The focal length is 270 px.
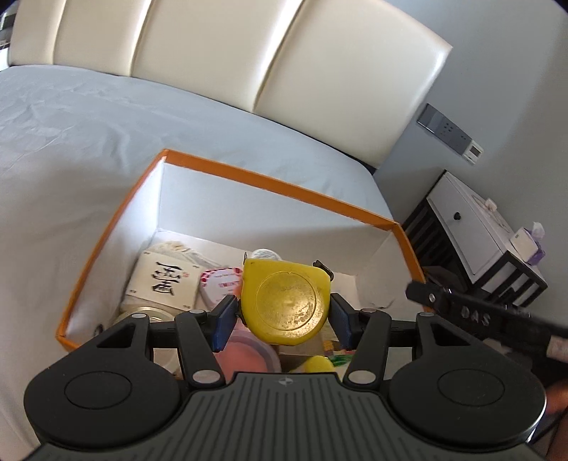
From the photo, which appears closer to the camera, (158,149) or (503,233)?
(158,149)

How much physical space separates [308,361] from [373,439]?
14.9cm

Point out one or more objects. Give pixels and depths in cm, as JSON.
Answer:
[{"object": "orange-rimmed white box", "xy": [269, 184], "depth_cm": 28.3}, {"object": "yellow tape measure", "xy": [284, 301], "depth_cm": 13.2}, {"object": "red-and-white mint tin", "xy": [222, 283], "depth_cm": 27.4}, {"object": "cream headboard", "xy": [231, 53], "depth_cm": 64.9}, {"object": "grey bed sheet", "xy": [71, 141], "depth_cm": 36.4}]

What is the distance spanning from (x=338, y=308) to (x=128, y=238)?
0.19m

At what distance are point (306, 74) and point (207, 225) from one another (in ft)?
2.00

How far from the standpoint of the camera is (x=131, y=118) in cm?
50.0

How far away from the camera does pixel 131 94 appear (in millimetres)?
596

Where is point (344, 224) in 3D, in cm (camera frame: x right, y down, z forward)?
(7.6, -1.2, 32.3)

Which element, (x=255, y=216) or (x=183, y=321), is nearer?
(x=183, y=321)

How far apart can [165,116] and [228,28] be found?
348 millimetres

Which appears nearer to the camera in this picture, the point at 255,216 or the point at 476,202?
the point at 255,216

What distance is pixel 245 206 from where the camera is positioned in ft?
0.98

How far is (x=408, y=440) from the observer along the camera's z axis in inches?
1.45

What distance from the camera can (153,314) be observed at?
21.1 centimetres

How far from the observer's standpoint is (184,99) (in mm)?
678

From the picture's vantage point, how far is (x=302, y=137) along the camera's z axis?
77.7cm

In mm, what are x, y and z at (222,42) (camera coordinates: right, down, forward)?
(-185, -580, 625)

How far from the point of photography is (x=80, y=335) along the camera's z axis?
11.8cm
